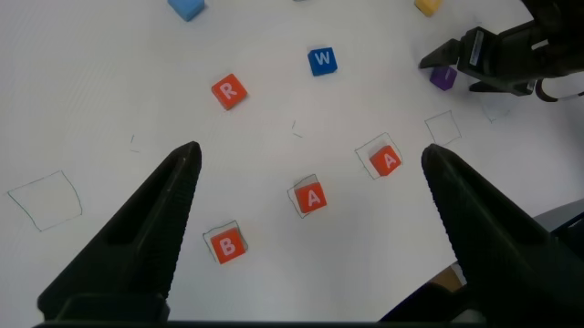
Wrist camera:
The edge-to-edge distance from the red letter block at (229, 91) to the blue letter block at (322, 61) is 9.2 cm.
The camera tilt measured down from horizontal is 73 deg.
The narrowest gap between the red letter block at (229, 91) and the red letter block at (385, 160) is 18.0 cm.
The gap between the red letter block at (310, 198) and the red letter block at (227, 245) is 7.6 cm.
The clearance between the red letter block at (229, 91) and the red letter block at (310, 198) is 12.1 cm.
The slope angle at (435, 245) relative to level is 0 deg.
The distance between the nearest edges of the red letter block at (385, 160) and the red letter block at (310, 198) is 8.2 cm.
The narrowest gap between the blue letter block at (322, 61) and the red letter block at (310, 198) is 13.8 cm.
